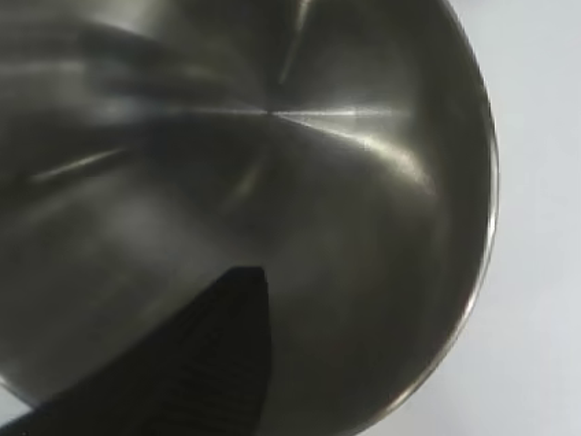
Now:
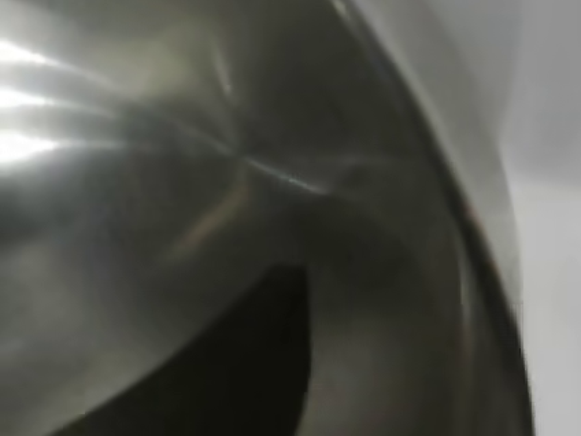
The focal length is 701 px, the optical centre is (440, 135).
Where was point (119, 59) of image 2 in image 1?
out of view
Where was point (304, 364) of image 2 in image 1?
on the gripper
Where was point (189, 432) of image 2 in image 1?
on the gripper
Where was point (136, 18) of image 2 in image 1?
out of view
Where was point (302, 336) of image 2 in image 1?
on the gripper
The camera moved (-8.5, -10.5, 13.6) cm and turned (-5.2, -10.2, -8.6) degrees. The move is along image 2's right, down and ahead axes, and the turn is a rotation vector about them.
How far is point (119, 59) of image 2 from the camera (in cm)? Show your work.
In image 1: out of view, so can't triangulate
Estimated depth ≈ 18.5 cm
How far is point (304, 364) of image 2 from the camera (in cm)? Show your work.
In image 1: it moves with the camera, so can't triangulate
Estimated depth ≈ 11.8 cm
